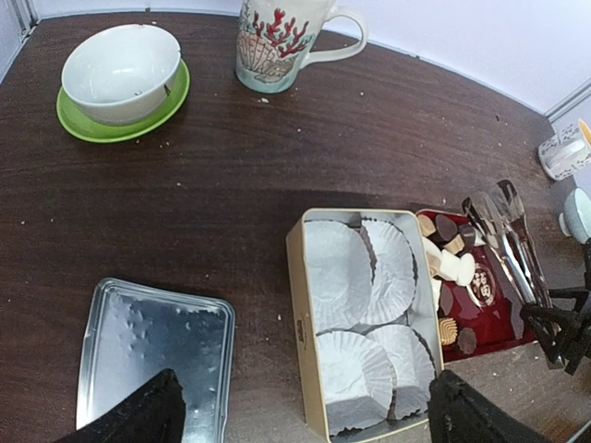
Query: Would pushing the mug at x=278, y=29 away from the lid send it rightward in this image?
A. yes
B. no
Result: A
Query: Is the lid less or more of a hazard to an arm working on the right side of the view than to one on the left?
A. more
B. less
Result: B
